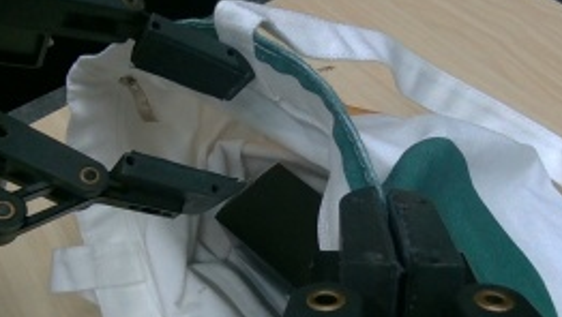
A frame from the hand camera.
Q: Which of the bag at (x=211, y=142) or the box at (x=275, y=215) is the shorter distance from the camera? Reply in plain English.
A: The box is the nearer one.
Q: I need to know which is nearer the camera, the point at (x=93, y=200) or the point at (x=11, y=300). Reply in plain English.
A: The point at (x=93, y=200), by the look of it.
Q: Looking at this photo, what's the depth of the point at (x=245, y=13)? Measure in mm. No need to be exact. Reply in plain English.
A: I'd estimate 172 mm.
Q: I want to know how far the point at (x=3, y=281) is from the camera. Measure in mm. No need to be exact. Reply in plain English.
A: The depth is 319 mm.
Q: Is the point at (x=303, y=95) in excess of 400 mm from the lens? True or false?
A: false
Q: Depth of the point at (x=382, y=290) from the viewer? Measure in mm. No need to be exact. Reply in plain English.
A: 74 mm.
